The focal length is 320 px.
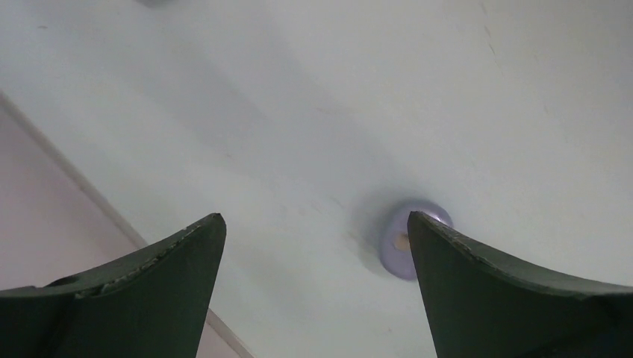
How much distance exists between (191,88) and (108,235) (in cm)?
22.6

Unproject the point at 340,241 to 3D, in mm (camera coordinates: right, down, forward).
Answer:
(18, 53, 277)

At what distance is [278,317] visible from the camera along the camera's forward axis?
12.24 inches

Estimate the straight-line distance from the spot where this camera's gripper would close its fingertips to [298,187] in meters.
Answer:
0.129

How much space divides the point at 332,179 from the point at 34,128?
1.176 ft

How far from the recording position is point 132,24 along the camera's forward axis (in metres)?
0.289

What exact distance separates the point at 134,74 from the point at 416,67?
0.253 m

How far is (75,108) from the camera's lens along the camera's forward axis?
0.327 m

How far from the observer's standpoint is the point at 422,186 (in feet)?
0.815

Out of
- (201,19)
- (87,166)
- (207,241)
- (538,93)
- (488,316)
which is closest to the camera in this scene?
(488,316)

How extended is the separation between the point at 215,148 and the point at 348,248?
0.489 feet

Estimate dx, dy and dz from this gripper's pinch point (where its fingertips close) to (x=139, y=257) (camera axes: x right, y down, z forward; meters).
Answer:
(-0.052, 0.004, -0.055)

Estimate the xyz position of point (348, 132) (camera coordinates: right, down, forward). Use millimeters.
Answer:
(24, -37, 255)

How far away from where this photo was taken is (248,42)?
26.2 cm

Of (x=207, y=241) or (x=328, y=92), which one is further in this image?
(x=328, y=92)

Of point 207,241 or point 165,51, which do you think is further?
point 165,51

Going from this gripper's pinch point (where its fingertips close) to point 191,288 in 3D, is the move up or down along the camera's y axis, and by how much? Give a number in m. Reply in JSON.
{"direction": "down", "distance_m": 0.019}

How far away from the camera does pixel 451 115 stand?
0.763 ft

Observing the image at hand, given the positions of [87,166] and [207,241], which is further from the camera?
[87,166]

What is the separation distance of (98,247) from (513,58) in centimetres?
44.4

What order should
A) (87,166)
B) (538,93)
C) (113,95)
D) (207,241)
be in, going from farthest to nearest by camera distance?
(87,166), (113,95), (538,93), (207,241)

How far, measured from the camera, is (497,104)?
223 mm

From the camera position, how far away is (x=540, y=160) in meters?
0.223

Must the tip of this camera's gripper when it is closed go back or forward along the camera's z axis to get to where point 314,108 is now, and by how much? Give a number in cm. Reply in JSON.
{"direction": "forward", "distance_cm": 11.0}

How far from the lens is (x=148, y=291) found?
0.086m

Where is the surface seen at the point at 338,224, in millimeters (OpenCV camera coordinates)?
(17, 38, 274)

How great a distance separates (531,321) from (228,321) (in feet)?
1.059
